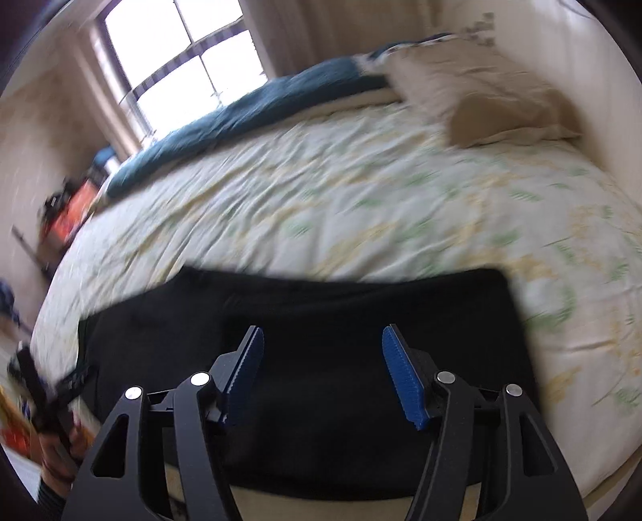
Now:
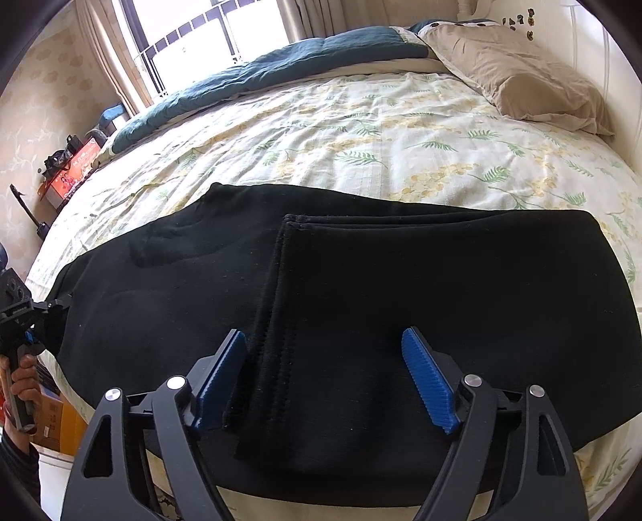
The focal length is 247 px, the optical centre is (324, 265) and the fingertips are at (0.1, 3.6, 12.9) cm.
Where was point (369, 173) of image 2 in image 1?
[301, 245]
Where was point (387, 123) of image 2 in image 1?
[329, 181]
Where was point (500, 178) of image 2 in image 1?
[419, 233]
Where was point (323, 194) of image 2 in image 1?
[254, 280]
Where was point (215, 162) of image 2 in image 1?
[191, 229]
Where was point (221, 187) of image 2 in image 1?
[189, 269]
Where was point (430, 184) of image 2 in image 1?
[346, 254]
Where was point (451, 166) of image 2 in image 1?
[373, 228]
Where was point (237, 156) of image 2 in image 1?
[208, 224]
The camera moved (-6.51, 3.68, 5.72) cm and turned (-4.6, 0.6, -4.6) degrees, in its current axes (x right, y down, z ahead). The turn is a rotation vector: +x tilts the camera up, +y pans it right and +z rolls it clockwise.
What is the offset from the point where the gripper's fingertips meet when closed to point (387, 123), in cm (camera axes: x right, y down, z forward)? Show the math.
In image 1: (329, 181)
Lens distortion: too large to triangulate
Depth ~ 26.8 cm
Right of the camera ~ 8.0 cm
Down from the camera ~ -18.1 cm
From the fingertips = (right, down, depth) - fingertips = (8.0, -18.1, 26.8) - (0.1, 3.6, 12.9) = (7.9, -21.7, 13.9) cm
Would the fingertips close on that exact spot? no
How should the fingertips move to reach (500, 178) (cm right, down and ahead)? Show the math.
In image 1: (419, 233)
Lens distortion: too large to triangulate
Depth ~ 17.1 cm
Right of the camera ~ 16.0 cm
Down from the camera ~ -7.9 cm
From the fingertips = (right, down, depth) - fingertips = (16.0, -7.9, 17.1) - (0.1, 3.6, 12.9) = (15.9, -11.5, 4.2) cm
Would the fingertips close on that exact spot? no
